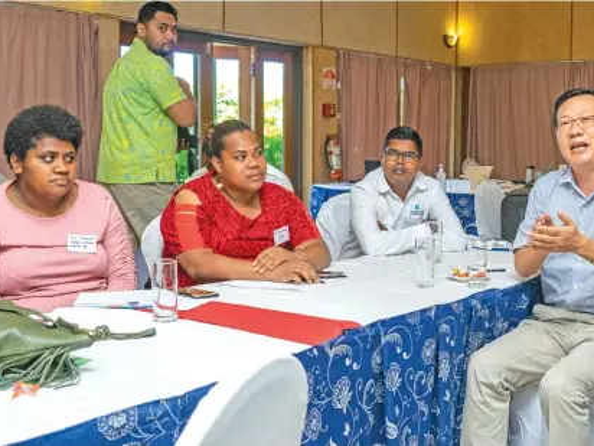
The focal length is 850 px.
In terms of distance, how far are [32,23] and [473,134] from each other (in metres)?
5.90

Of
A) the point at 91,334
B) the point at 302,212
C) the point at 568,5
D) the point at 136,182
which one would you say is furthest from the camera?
the point at 568,5

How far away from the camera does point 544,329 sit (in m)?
2.55

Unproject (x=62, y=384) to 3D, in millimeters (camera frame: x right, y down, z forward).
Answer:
(-414, 287, 1549)

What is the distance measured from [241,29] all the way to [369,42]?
6.34 ft

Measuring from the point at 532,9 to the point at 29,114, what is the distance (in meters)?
8.27

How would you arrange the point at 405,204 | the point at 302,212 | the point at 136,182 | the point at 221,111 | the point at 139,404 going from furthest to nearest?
the point at 221,111, the point at 136,182, the point at 405,204, the point at 302,212, the point at 139,404

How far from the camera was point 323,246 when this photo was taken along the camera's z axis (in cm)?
300

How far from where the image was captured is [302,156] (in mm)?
8406

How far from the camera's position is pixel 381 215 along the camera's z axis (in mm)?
3633

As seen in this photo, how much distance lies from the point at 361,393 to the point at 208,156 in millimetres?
1280

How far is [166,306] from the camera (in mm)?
2057

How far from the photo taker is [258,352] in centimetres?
179

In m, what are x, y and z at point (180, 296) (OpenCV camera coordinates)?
(-0.32, 0.20, 2.36)

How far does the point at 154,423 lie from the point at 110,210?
4.35ft

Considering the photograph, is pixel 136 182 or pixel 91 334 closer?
pixel 91 334

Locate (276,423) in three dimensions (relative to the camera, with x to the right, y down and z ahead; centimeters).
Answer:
(-3, 25, 107)

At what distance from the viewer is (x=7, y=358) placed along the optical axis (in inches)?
61.4

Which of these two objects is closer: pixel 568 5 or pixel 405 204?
pixel 405 204

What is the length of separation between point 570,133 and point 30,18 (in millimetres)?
4418

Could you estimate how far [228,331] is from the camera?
197cm

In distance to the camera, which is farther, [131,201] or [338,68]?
[338,68]

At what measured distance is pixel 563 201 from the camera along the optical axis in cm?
270
